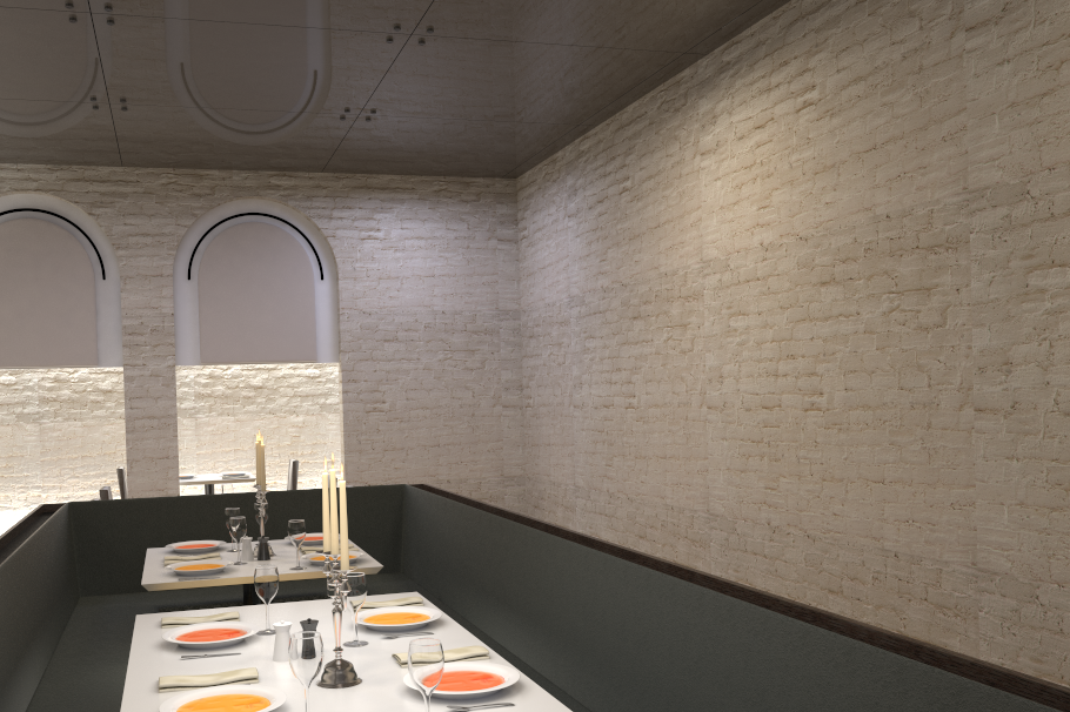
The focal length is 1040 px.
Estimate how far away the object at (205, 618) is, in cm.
382.5
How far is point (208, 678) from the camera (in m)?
2.982
